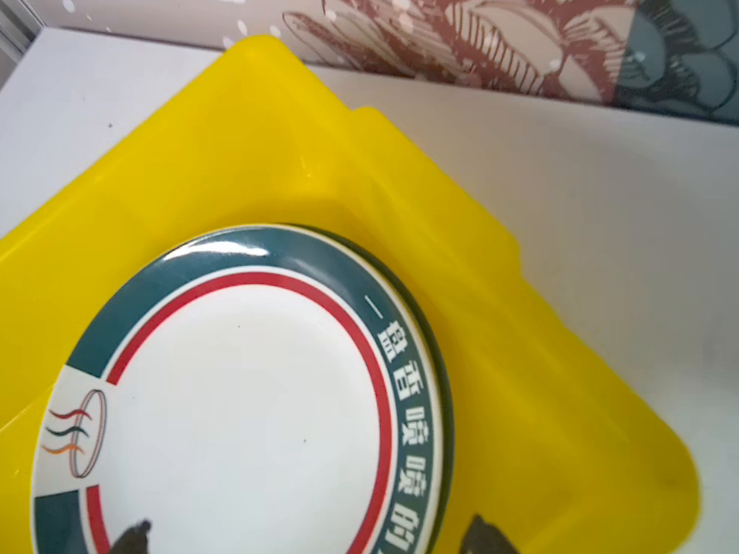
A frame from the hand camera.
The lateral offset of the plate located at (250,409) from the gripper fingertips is 3.2 cm left.
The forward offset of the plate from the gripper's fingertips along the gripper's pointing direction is 13.7 cm.
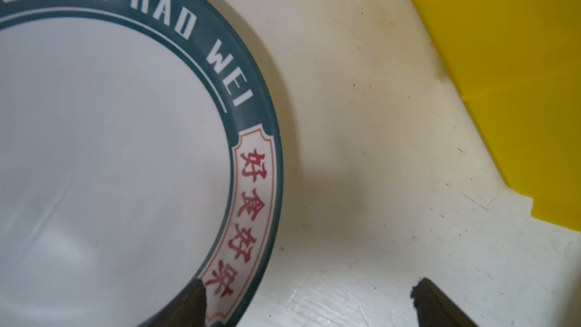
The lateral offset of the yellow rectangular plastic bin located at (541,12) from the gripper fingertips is 7.4 cm right.
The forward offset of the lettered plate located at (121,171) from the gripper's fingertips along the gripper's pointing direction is 3.7 cm.
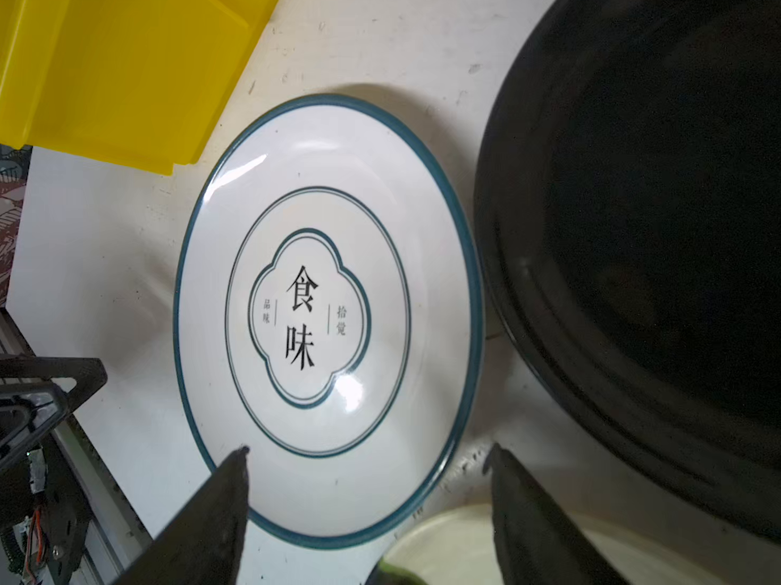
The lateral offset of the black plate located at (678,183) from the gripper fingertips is 8.4 cm right.
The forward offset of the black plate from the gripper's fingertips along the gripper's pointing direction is 3.5 cm.
